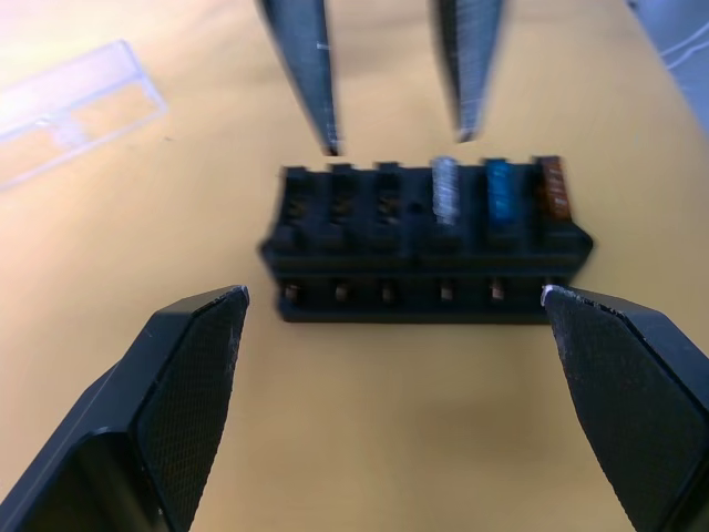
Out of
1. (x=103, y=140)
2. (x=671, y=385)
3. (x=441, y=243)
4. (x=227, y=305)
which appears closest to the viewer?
(x=671, y=385)

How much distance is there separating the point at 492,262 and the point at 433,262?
0.016 metres

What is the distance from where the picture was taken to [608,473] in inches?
3.04

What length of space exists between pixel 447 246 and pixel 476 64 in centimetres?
4.8

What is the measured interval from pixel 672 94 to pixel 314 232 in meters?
0.172

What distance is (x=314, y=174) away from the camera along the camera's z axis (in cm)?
14.0

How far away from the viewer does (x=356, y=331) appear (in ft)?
0.472

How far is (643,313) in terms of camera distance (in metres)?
0.073

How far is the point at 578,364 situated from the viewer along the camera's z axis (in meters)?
0.088

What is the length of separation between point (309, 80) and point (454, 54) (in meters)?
0.033

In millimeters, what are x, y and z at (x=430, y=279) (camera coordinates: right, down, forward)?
(23, 5, 131)

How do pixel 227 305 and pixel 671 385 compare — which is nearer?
pixel 671 385

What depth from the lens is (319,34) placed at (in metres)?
0.094

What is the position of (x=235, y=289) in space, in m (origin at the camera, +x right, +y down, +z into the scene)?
(-0.027, 0.006, 0.099)

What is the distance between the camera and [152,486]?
61 mm

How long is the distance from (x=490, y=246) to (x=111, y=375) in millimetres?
97

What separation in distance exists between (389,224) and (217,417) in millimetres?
70

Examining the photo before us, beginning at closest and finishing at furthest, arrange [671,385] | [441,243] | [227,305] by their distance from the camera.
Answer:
[671,385], [227,305], [441,243]

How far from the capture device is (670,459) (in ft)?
0.207

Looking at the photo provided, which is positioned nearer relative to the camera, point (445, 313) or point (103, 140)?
point (445, 313)

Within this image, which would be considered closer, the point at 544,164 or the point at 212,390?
the point at 212,390

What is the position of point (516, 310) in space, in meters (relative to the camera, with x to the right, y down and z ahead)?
(0.049, 0.014, 0.131)

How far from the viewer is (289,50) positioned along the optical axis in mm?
97
